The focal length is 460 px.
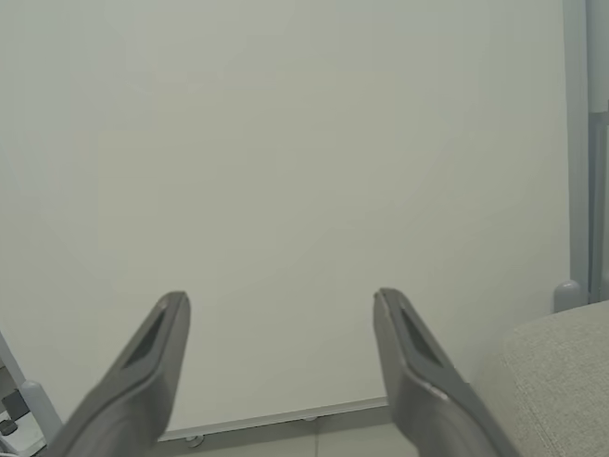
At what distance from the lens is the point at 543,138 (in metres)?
0.662

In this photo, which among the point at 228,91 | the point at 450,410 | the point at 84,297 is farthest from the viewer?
the point at 84,297

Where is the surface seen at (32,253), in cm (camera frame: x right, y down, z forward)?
(-43.6, 4.1, 70.8)

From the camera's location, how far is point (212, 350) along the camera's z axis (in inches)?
30.72

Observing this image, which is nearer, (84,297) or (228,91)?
(228,91)

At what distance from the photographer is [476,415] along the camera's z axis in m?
0.074

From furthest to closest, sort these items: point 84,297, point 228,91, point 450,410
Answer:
point 84,297, point 228,91, point 450,410

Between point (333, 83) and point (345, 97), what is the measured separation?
0.082 feet

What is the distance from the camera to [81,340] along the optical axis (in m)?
0.769

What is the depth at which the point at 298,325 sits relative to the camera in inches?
30.18

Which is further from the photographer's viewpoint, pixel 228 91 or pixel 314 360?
pixel 314 360

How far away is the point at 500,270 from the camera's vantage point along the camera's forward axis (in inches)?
28.92

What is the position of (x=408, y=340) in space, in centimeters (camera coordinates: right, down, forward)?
(2.0, 2.2, 9.1)

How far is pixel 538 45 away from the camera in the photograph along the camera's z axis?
2.032ft

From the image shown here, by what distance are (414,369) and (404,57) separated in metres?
0.604

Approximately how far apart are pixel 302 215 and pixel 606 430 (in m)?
0.453

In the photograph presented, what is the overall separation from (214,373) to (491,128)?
1.936 ft

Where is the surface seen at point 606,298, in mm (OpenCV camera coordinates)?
(465, 109, 736)

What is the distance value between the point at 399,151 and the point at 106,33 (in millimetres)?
432

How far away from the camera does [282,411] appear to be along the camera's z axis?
829mm

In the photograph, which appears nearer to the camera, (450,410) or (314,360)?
(450,410)

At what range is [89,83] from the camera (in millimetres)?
617

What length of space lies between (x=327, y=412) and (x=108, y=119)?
0.613m
